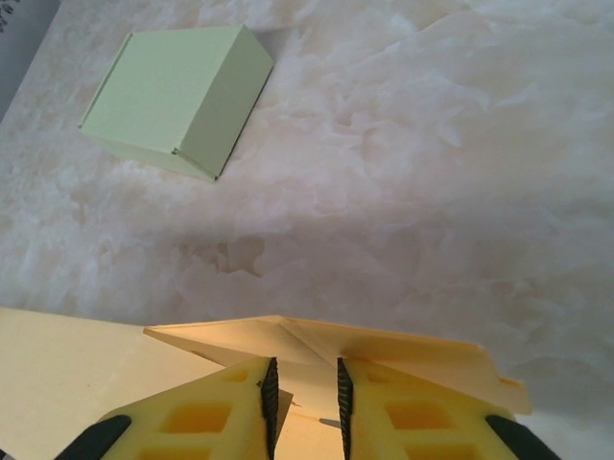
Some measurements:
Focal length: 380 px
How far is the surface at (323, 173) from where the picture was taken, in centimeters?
23.6 centimeters
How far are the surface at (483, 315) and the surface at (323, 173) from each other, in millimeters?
122 millimeters
